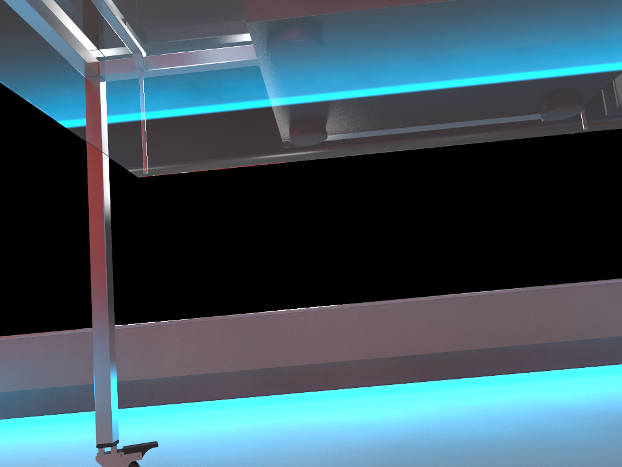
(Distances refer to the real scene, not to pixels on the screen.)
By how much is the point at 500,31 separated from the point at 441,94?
0.46ft

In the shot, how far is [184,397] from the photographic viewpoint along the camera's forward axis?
167 cm

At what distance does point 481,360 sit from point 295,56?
1381mm

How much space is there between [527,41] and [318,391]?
132cm

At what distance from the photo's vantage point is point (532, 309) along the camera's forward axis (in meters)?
1.47

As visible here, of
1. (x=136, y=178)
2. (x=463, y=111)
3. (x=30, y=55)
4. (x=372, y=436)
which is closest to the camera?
(x=30, y=55)

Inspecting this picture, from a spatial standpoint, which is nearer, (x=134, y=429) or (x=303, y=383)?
(x=134, y=429)

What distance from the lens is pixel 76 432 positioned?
133 cm

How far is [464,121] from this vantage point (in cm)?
74

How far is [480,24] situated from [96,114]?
1.35 ft

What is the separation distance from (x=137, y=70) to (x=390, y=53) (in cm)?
24

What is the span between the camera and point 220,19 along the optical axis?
1.43 feet

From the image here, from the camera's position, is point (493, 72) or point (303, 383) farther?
point (303, 383)

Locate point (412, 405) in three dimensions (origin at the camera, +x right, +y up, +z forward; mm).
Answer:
(241, -407, 1278)

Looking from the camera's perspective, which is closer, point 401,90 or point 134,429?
point 401,90

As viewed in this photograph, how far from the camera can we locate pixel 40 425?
148 cm

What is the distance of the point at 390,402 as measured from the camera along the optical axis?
4.39 feet

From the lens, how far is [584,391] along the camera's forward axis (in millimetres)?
1246

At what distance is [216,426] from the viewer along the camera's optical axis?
4.07ft

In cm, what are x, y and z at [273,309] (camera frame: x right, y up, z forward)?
(-16, -32, 230)

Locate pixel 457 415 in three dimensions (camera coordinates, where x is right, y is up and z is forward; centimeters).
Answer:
(31, -38, 112)

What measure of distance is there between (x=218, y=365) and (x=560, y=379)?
932 millimetres

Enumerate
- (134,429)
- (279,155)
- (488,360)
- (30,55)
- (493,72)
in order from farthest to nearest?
(488,360)
(134,429)
(279,155)
(493,72)
(30,55)
